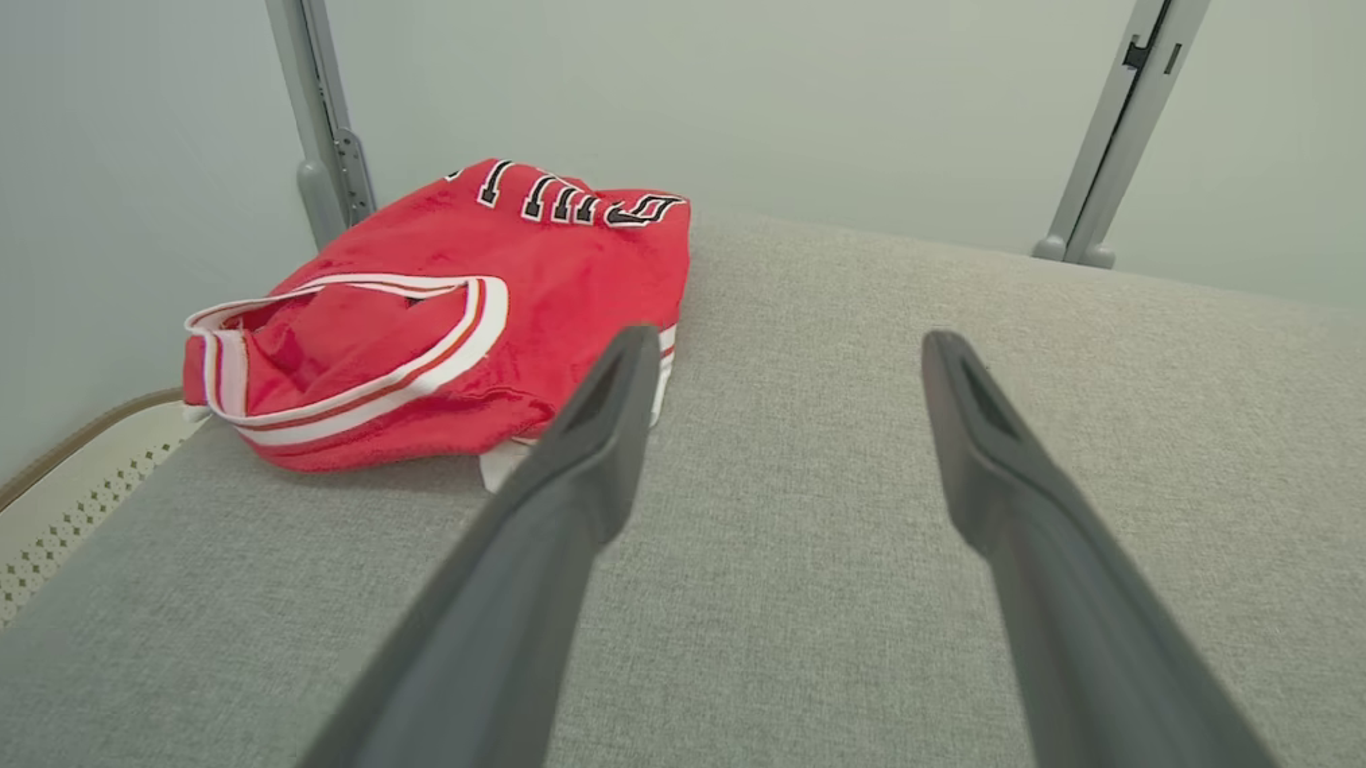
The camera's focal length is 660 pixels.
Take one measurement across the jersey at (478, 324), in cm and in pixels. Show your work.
Real size: about 25.2 cm
Endpoints: (256, 451), (689, 205)
Size in the image = sqrt((689 - 256)^2 + (451 - 205)^2) = 498 px
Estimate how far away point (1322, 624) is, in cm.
26.8
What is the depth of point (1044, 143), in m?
0.814
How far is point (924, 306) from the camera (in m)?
0.433
